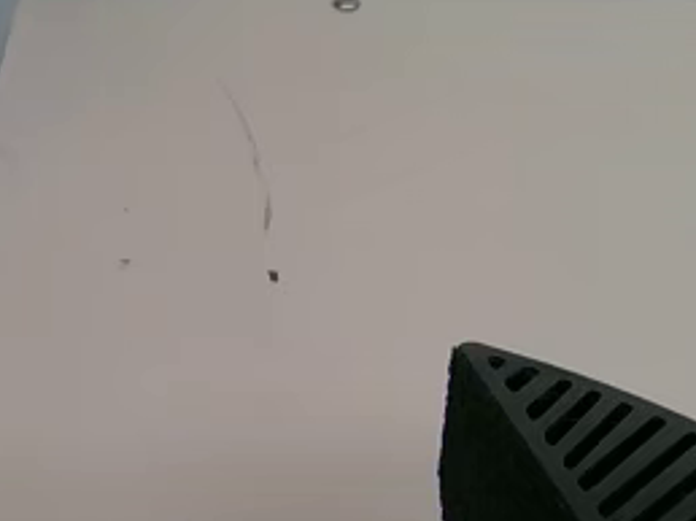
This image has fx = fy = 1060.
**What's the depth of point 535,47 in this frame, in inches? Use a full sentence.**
The distance between the lens and point 535,47 is 21.9 in.

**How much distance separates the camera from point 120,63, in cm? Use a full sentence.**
Relative to the camera, point 120,63 sits at a depth of 51.4 cm.

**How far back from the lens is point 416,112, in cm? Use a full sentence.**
The depth of point 416,112 is 50.4 cm.

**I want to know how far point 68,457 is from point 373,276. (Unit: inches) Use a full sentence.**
The distance separating point 68,457 and point 373,276 is roughly 5.6 in.

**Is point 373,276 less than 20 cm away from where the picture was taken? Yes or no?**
No

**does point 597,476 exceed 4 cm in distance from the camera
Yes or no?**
Yes

